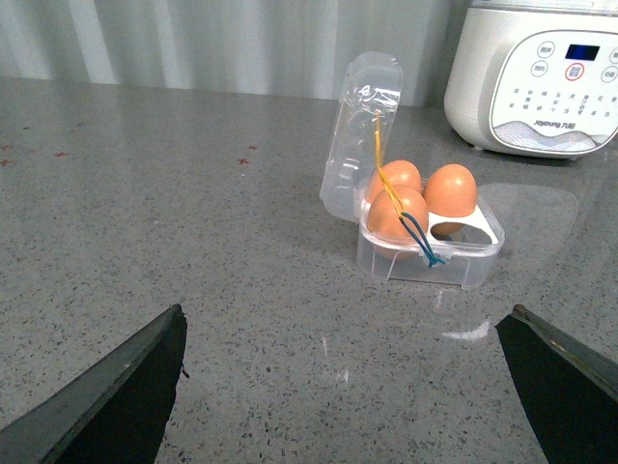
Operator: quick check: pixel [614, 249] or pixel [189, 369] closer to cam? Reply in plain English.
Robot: That would be pixel [189, 369].
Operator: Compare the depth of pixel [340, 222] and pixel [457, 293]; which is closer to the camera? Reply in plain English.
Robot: Pixel [457, 293] is closer.
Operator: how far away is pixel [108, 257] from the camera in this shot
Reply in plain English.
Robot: Looks like 275 mm.
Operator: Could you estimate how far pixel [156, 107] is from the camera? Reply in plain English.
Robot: The camera is 619 mm from pixel [156, 107].
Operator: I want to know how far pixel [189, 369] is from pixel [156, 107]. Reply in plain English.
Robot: Around 537 mm, point to point.
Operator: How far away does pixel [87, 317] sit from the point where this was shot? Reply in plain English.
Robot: 225 mm, roughly.
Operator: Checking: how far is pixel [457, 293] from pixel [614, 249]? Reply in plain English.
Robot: approx 168 mm
